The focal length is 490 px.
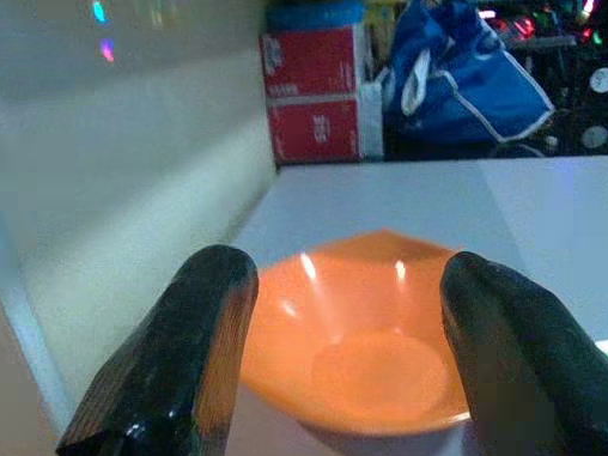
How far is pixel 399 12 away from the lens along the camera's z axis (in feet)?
2.85

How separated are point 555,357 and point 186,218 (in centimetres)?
45.4

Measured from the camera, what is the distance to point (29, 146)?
0.28 meters

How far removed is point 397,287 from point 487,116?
0.56 meters

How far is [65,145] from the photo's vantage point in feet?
1.02

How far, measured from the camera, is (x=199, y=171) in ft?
1.74

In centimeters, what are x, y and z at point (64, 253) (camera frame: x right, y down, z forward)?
(-15.0, 1.6, 30.3)

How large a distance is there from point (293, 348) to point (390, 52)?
672 mm

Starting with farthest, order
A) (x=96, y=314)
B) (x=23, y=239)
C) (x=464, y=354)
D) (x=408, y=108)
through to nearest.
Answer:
1. (x=408, y=108)
2. (x=96, y=314)
3. (x=23, y=239)
4. (x=464, y=354)

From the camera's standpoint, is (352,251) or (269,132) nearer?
(352,251)

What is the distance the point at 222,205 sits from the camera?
1.940 feet

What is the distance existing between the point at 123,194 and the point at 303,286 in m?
0.16

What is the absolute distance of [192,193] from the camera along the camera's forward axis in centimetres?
51.0

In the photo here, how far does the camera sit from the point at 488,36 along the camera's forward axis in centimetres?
82.1

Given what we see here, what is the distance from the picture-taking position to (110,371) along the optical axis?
0.209ft

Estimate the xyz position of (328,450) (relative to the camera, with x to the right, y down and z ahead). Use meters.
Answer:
(0.013, 0.122, 0.266)

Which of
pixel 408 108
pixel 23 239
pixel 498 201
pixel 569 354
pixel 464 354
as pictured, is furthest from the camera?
pixel 408 108

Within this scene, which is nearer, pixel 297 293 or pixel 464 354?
pixel 464 354

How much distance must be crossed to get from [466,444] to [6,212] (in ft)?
0.91

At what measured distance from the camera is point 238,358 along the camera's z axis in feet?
0.29

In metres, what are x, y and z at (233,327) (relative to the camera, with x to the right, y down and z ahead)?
(-0.012, 0.017, 0.081)

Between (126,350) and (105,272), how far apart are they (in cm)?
30.6

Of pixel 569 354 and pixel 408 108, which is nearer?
pixel 569 354
